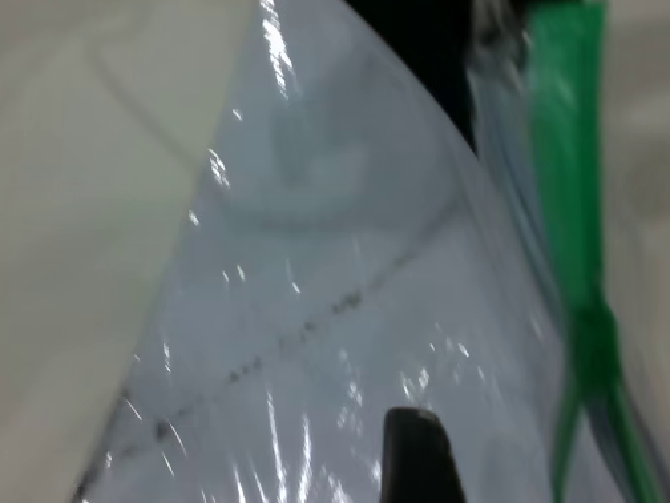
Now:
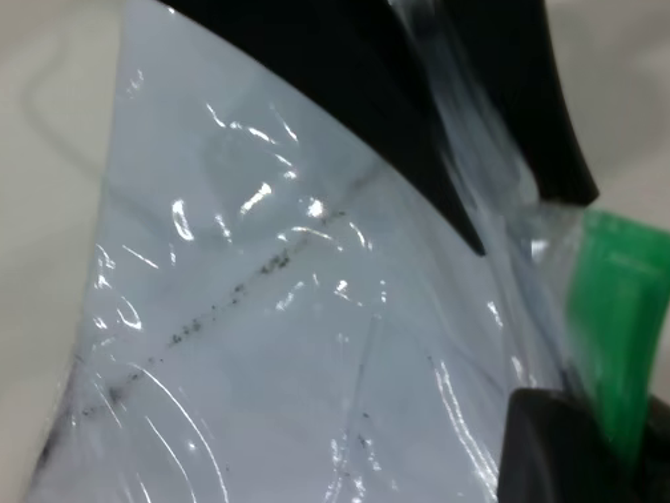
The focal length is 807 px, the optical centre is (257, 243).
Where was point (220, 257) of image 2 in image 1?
[280, 281]
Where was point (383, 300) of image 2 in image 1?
[435, 344]
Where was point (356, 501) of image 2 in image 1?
out of view
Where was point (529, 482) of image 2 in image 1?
on the gripper
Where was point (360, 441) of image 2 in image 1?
hidden
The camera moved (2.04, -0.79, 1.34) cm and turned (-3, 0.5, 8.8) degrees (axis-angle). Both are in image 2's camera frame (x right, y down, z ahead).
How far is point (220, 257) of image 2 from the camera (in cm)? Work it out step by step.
In image 1: (280, 281)
Lens distortion: small
Without the rotation = (280, 281) rotated by (3, -0.5, -8.8) degrees = (275, 235)
Disparity in x = 275 - 220 = 55 px
Pixels from centre = 275 - 257 = 18 px
Depth = (focal length · move right - pixels from centre · move ahead) / disparity = (807 · 2.04 - 18 · 1.34) / 55 = (1646.28 - 24.12) / 55 = 1622.16 / 55 = 29.5 cm
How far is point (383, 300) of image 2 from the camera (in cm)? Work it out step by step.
In image 1: (435, 344)
Lens distortion: small
Without the rotation = (435, 344) rotated by (3, -0.5, -8.8) degrees = (437, 274)
Disparity in x = 437 - 383 = 54 px
Pixels from centre = 437 - 257 = 180 px
Depth = (focal length · move right - pixels from centre · move ahead) / disparity = (807 · 2.04 - 180 · 1.34) / 54 = (1646.28 - 241.2) / 54 = 1405.08 / 54 = 26.0 cm
